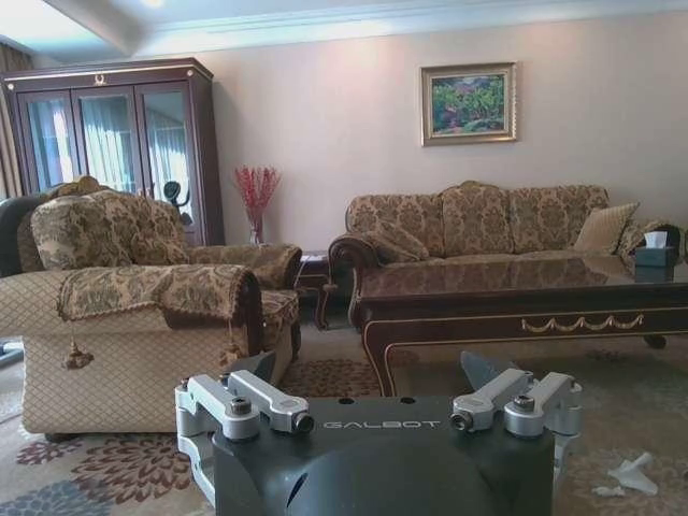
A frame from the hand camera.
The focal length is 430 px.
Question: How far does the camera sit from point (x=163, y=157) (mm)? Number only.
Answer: 3384

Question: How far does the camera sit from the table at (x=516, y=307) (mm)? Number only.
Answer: 1604

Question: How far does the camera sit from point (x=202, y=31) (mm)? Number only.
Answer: 3603

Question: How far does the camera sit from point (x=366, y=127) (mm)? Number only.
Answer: 3615

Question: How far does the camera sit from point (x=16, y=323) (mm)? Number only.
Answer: 1427

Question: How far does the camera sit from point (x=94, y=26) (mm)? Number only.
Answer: 3165

